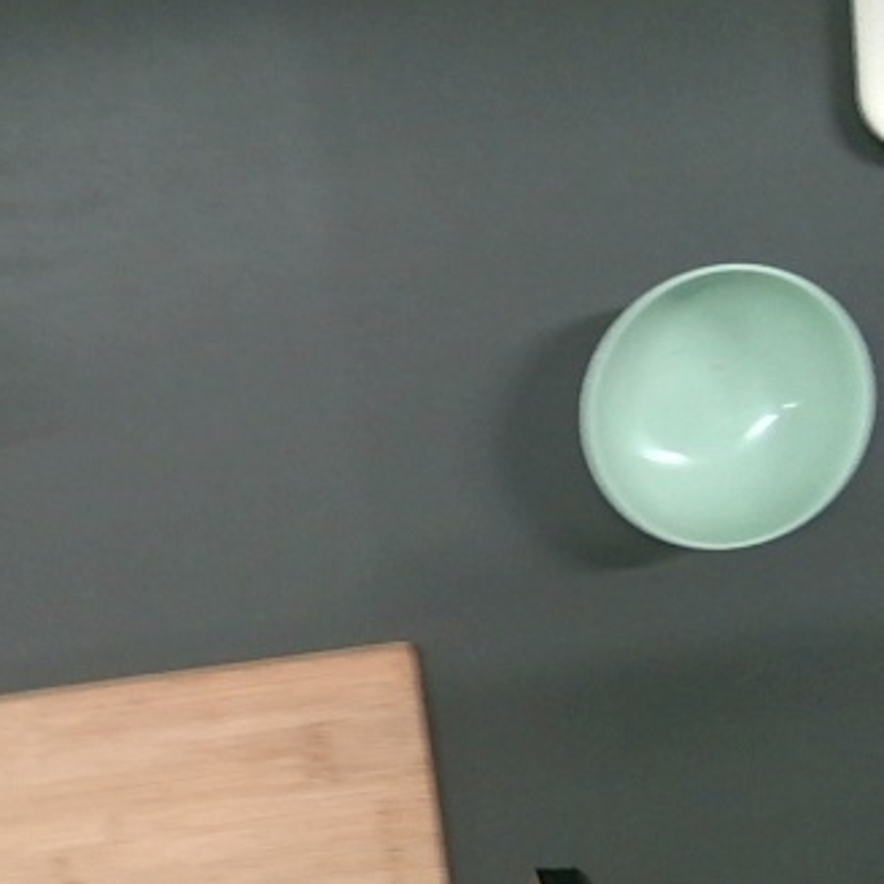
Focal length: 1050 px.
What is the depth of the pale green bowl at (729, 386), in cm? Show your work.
Real size ≈ 13.5 cm
Edges: (580, 406), (874, 406)
Apparent size = 874 - 580 = 294 px
Depth = focal length · real size / apparent size = 1050 · 13.5 / 294 = 48.2 cm
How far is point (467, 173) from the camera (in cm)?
52.9
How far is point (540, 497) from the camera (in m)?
0.558
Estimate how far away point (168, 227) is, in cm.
54.1
